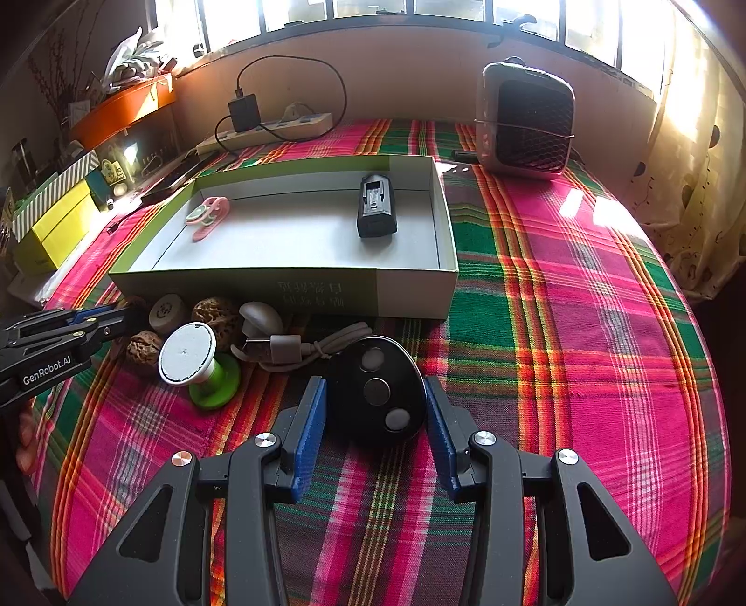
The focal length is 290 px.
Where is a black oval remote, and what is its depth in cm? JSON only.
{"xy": [376, 402], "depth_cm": 10.5}
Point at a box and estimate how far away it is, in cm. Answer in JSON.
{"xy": [288, 247], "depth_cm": 19.6}
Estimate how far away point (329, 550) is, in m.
0.083
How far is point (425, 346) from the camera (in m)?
0.141
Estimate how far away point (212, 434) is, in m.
0.115
